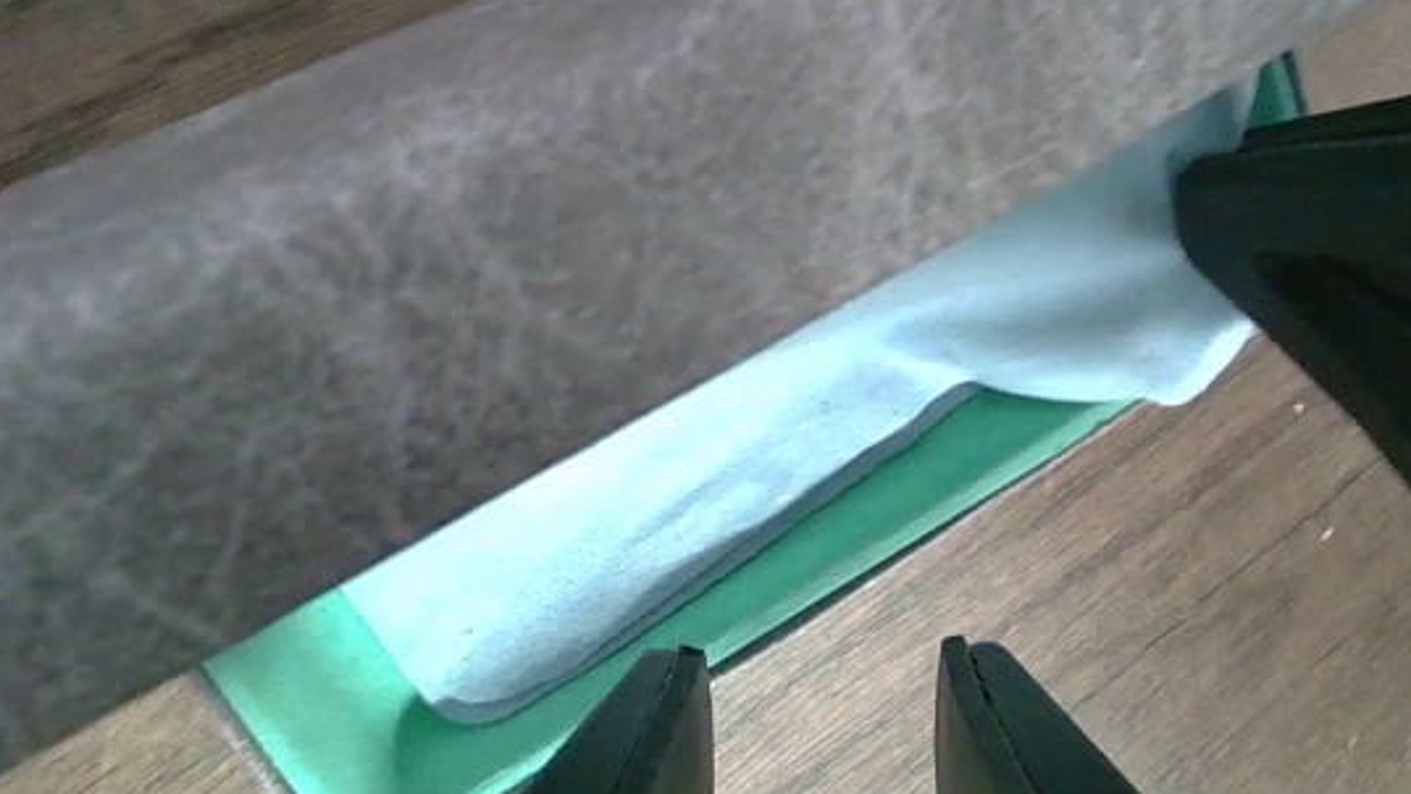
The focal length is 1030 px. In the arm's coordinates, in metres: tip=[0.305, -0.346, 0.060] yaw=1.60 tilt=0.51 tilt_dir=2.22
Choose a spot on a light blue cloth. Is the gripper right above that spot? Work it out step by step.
Light blue cloth: at (1075, 301)
Going straight down, the gripper lands at: (682, 546)
Offset right in the image ≈ 0.051 m
Offset up in the image ≈ 0.032 m
Image right, in the arm's axes = (cos(yaw), sin(yaw)) = (cos(1.60), sin(1.60)) = (-0.029, 1.000)
Image up, in the arm's axes = (-sin(yaw), cos(yaw)) = (-1.000, -0.029)
Move = offset right · image right + offset up · image up = 0.051 · (-0.029, 1.000) + 0.032 · (-1.000, -0.029) = (-0.033, 0.050) m
Goal = tip + move = (0.305, -0.346) + (-0.033, 0.050) = (0.272, -0.296) m
Distance to move = √((-0.033)² + 0.050²) = 0.060 m
Lined up (within 0.02 m)? 0.060 ≥ 0.02, so no
